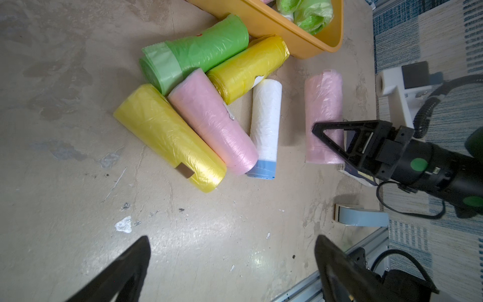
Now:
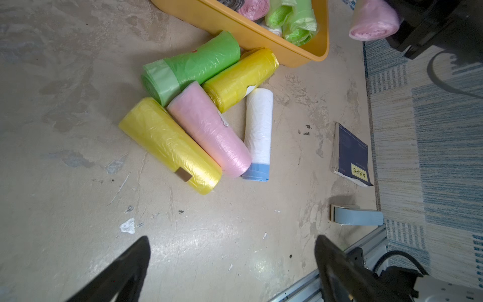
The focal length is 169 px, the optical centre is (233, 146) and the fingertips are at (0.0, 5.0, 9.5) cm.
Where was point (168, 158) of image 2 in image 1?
[168, 152]
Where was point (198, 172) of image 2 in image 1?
[200, 168]
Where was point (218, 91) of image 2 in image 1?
[224, 81]
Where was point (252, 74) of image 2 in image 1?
[261, 63]
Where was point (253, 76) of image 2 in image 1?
[262, 66]
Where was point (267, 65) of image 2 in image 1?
[277, 54]
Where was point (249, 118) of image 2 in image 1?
[256, 112]
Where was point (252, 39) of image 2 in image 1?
[262, 24]
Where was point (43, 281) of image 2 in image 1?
[30, 284]
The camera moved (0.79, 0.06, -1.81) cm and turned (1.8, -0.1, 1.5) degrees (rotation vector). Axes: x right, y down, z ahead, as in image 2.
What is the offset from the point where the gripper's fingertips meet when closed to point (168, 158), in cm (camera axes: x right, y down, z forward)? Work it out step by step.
Same point in image 1: (168, 152)
Lens distortion: small
Corrected for the turn = (168, 152) rotated by (-1.8, 0.1, -1.5) degrees = (168, 159)
Shift in y = 159 - 158 = 1 px, too small to triangulate
Estimated depth ≈ 19.7 cm
Right of the camera = (x - centre x) * depth / focal length = (168 - 233) * 19.7 / 169 = -7.6 cm
Down from the camera = (y - centre y) * depth / focal length = (158 - 146) * 19.7 / 169 = 1.4 cm
Offset = (right, down, depth) - fingertips = (-7.6, 1.4, 19.7) - (0.0, 5.0, 9.5) = (-7.6, -3.6, 10.2) cm
Between the fingers? no
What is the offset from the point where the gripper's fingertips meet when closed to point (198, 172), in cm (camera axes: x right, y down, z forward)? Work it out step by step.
Same point in image 1: (200, 168)
Lens distortion: small
Corrected for the turn = (200, 168) rotated by (-1.8, 0.1, -1.5) degrees = (201, 174)
Shift in x = 201 - 198 = 3 px, too small to triangulate
Estimated depth ≈ 20.9 cm
Right of the camera ≈ -4.4 cm
Down from the camera ≈ 2.9 cm
Offset = (right, down, depth) - fingertips = (-4.4, 2.9, 20.9) - (0.0, 5.0, 9.5) = (-4.4, -2.1, 11.4) cm
Between the fingers? no
